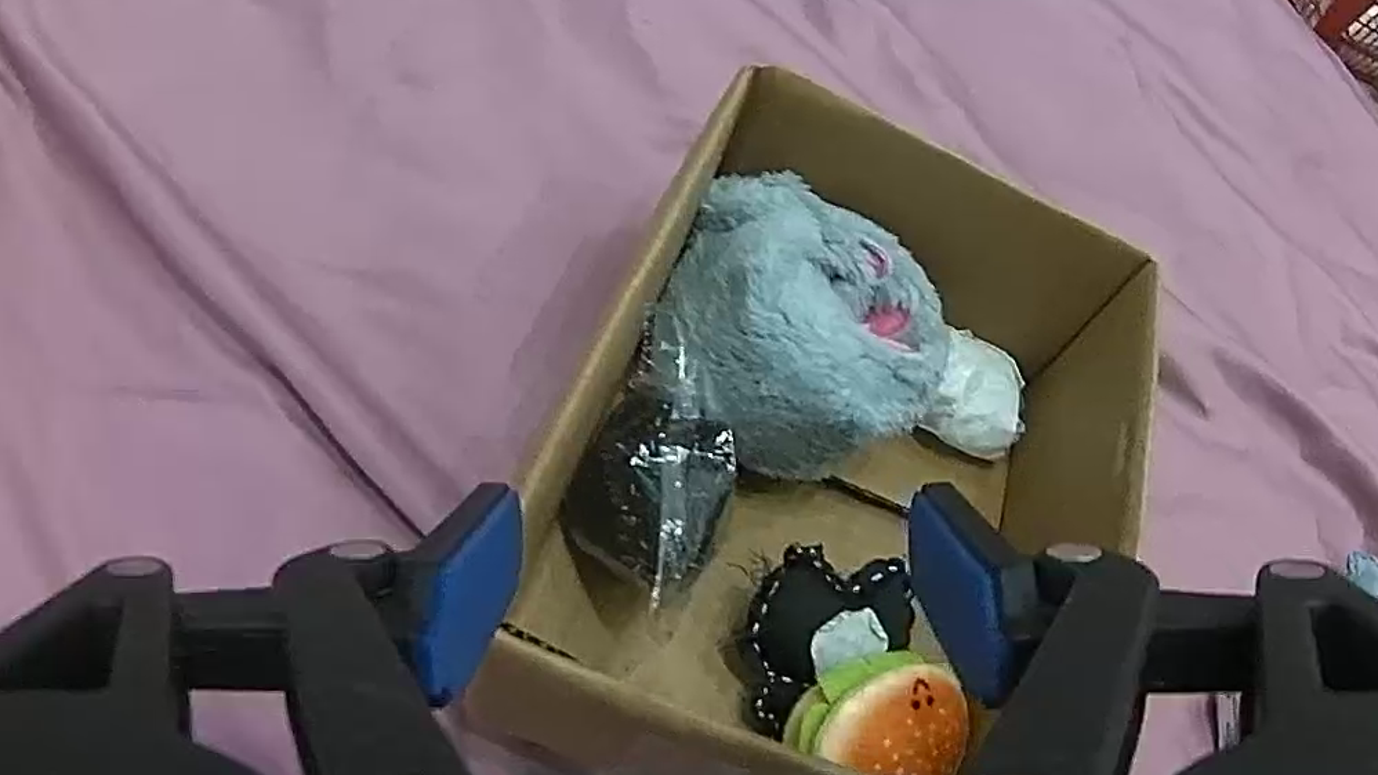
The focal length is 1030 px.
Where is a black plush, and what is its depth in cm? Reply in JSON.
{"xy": [836, 619], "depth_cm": 29.2}
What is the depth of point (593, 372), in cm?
25.1
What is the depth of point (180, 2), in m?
0.373
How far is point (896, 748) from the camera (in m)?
0.261
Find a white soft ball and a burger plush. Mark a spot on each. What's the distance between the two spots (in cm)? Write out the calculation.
White soft ball: pixel (974, 394), depth ≈ 35.6 cm
Burger plush: pixel (887, 728), depth ≈ 26.2 cm
Offset in the image plane ≈ 9.3 cm
Depth offset = 35.6 − 26.2 = 9.4 cm
Straight-line distance = √(offset in the image plane² + depth offset²) = √(9.3² + 9.4²) = 13.2 cm
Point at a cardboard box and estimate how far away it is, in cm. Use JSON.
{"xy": [1099, 428], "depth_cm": 31.2}
